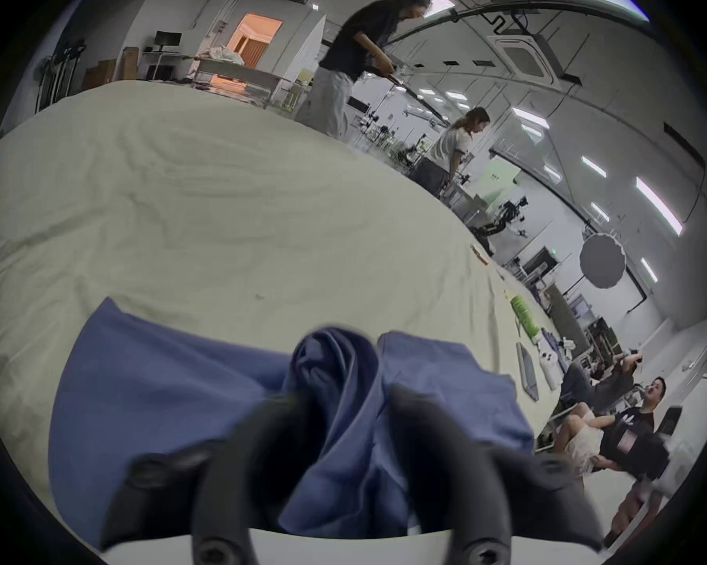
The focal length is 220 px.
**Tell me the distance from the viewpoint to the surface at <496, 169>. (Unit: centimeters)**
~449.2 centimeters

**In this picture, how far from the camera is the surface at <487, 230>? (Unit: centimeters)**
~388.9 centimeters

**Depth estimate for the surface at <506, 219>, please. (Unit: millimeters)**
~3673 millimeters

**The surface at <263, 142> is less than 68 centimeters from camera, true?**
Yes

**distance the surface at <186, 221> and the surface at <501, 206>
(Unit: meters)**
~5.070 meters

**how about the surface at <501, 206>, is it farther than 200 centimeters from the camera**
Yes

